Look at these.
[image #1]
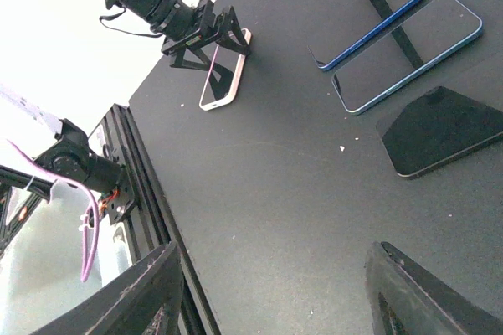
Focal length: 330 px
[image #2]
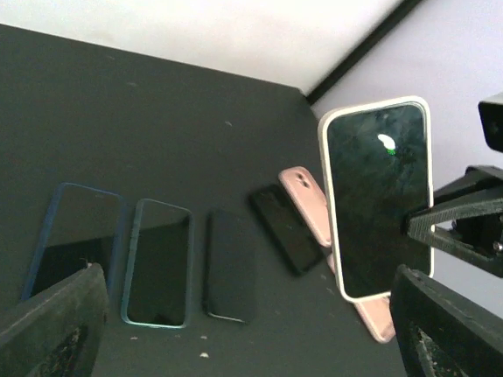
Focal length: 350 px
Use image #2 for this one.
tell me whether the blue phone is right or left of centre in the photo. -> left
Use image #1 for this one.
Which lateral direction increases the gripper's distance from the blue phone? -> left
